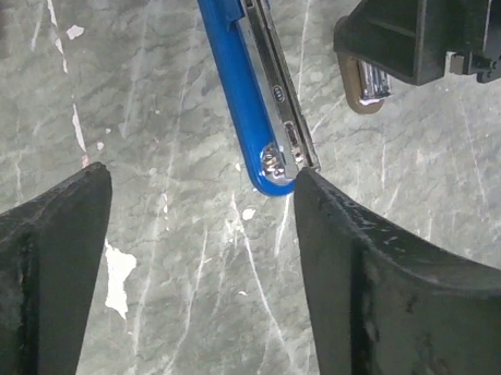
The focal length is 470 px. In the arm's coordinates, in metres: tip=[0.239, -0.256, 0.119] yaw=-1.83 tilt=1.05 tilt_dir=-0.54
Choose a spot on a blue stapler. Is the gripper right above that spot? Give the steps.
Blue stapler: at (274, 137)
Where the gripper would land: (116, 169)
Offset right in the image ~ 0.083 m
Offset up in the image ~ 0.019 m
Image right, in the arm's axes = (cos(yaw), sin(yaw)) = (cos(-1.83), sin(-1.83)) = (-0.256, -0.967)
Image up, in the arm's axes = (-sin(yaw), cos(yaw)) = (0.967, -0.256)
Move = offset right * image right + offset up * image up = 0.083 * (-0.256, -0.967) + 0.019 * (0.967, -0.256) = (-0.003, -0.085) m
Goal = tip + move = (0.239, -0.256) + (-0.003, -0.085) = (0.236, -0.341) m
Distance to move = sqrt((-0.003)**2 + (-0.085)**2) = 0.085 m
Lined up (within 0.02 m)? 0.085 >= 0.02, so no
